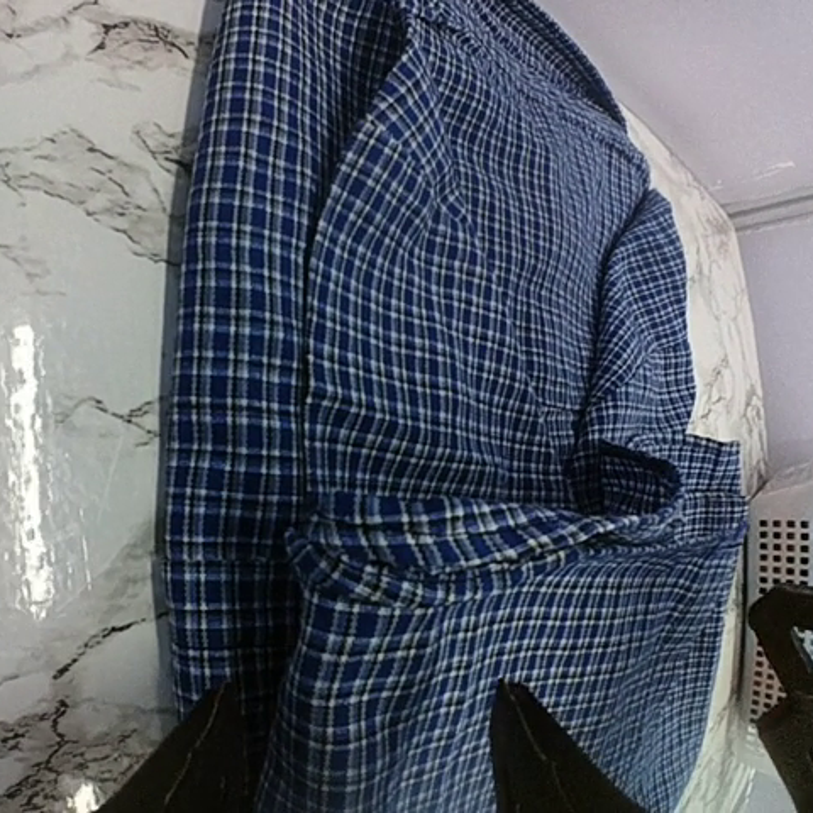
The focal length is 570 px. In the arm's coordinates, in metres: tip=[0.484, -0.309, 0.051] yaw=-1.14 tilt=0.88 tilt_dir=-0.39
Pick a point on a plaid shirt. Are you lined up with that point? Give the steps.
Plaid shirt: pixel (412, 517)
Going straight down, the gripper lands at: (366, 715)
Offset right in the picture ≈ 0.001 m
Offset up in the picture ≈ 0.037 m
Picture right, in the arm's axes = (cos(yaw), sin(yaw)) = (cos(-1.14), sin(-1.14)) = (0.418, -0.909)
Picture up, in the arm's axes = (-sin(yaw), cos(yaw)) = (0.909, 0.418)
Move = offset right · picture right + offset up · picture up = 0.001 · (0.418, -0.909) + 0.037 · (0.909, 0.418) = (0.034, 0.015) m
Target = tip + move = (0.484, -0.309) + (0.034, 0.015) = (0.518, -0.294) m
Length of the move = √(0.034² + 0.015²) = 0.037 m
Lined up (within 0.02 m)? 0.037 ≥ 0.02, so no
